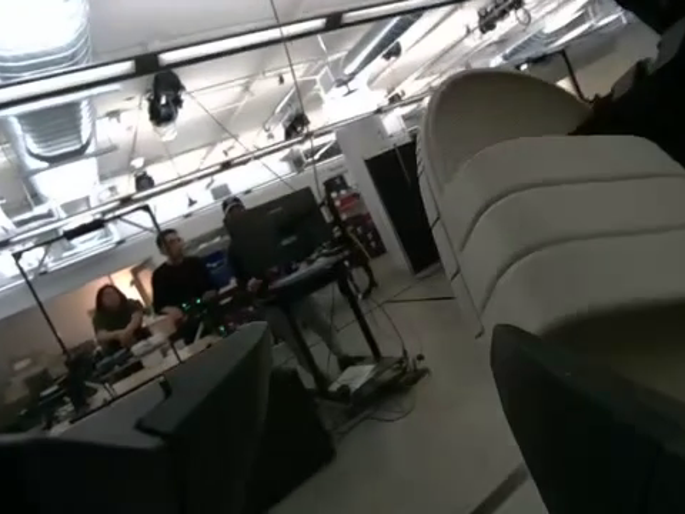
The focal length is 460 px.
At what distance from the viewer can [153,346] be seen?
278.2cm

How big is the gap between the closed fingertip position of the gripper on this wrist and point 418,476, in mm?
2231

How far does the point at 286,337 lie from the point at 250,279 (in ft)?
1.58

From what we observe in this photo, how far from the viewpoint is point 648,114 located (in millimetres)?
203

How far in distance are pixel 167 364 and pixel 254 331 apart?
2.99m

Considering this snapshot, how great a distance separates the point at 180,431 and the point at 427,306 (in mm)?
4404

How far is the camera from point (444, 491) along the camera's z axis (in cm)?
192.1

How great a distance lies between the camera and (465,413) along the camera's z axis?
7.927 feet

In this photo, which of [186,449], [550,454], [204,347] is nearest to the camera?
[186,449]

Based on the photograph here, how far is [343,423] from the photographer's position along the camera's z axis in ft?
9.60

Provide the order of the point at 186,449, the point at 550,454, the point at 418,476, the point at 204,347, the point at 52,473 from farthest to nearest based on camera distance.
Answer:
the point at 204,347 → the point at 418,476 → the point at 550,454 → the point at 186,449 → the point at 52,473

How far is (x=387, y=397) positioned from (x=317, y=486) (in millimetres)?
780

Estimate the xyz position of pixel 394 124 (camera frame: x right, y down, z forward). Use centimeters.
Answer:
(60.0, -152.6, 536.6)

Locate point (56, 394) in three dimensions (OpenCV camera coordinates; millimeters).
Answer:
(-1630, 784, 2596)

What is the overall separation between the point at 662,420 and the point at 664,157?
15.7 cm

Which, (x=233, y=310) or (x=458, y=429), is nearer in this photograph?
(x=458, y=429)

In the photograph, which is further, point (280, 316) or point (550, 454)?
point (280, 316)

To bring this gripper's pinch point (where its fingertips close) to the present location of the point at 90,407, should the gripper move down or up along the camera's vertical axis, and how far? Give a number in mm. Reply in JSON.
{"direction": "down", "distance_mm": 818}

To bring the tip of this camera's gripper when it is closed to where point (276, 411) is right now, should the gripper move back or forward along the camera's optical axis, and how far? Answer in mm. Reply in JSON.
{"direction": "forward", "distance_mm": 2378}

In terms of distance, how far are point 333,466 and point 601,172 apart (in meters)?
2.62

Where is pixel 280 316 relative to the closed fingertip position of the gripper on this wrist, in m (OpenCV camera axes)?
(-0.432, 0.382, 3.025)

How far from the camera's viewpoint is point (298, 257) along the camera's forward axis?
308.5cm

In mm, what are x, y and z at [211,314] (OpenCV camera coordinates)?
(-864, 382, 3048)

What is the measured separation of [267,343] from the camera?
0.10 metres

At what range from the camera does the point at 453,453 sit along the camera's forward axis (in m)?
2.14

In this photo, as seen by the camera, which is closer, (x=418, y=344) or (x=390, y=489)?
(x=390, y=489)

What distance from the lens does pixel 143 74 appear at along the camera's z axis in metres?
2.52
